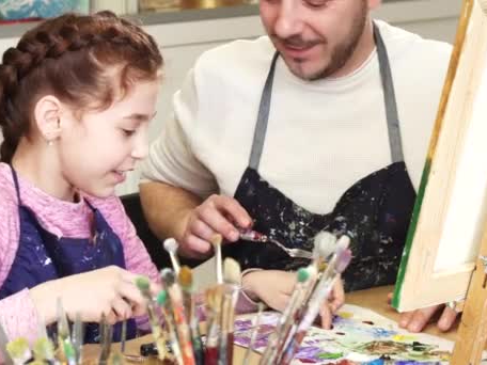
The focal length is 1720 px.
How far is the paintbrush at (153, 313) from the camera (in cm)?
186.9
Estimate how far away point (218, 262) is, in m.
1.936
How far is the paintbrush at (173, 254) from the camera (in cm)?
192.2
